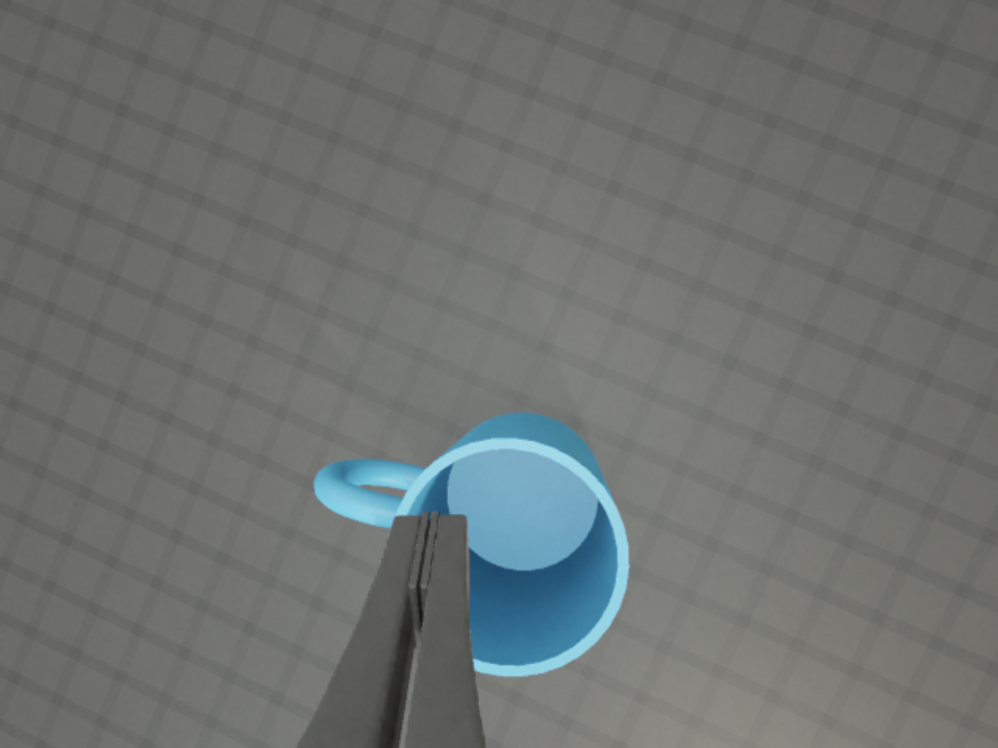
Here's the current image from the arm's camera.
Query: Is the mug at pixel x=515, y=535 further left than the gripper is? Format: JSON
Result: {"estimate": false}
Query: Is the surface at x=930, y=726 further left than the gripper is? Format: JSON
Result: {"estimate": false}
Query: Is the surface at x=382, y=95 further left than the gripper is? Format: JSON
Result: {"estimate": true}
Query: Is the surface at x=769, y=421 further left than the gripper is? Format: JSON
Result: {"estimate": false}
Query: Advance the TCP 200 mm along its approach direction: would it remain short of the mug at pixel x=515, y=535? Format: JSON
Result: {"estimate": false}
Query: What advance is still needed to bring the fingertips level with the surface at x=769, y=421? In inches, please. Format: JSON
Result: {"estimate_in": 3.8}
